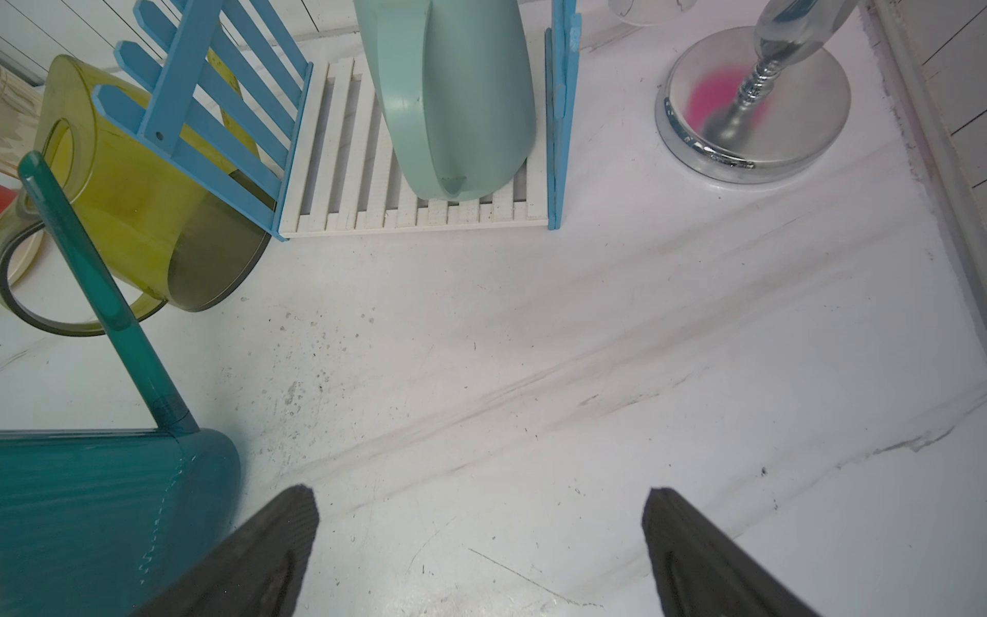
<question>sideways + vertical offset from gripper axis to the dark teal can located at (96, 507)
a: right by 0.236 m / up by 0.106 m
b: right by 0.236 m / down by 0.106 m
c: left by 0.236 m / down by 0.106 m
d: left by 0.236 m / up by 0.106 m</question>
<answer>c</answer>
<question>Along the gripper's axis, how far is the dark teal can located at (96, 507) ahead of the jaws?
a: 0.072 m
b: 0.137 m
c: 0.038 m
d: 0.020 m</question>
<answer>a</answer>
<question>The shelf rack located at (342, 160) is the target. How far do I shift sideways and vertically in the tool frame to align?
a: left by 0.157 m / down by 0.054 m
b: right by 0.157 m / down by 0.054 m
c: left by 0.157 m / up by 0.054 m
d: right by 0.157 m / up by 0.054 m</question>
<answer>c</answer>
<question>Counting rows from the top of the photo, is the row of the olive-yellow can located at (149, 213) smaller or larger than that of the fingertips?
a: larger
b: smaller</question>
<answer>b</answer>
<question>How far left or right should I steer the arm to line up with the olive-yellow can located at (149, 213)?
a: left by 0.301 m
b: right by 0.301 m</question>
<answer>a</answer>
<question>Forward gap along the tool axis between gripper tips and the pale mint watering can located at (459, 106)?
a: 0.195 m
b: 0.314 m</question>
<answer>a</answer>
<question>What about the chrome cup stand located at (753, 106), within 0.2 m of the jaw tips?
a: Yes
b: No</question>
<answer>b</answer>
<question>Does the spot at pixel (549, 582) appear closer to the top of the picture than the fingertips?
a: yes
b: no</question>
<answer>b</answer>
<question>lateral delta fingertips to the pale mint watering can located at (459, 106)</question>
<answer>Left by 0.018 m.</answer>
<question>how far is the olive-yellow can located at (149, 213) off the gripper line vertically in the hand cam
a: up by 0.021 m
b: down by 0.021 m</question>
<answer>a</answer>
